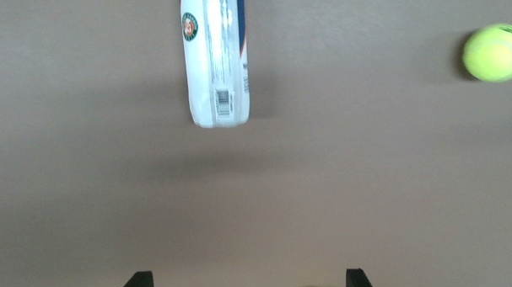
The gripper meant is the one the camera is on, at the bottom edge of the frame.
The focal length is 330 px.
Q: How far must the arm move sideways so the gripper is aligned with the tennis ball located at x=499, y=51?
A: 27.5 centimetres right
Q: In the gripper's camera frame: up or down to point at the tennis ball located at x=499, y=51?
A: Up
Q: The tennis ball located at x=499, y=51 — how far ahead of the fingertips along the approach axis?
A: 22.4 centimetres
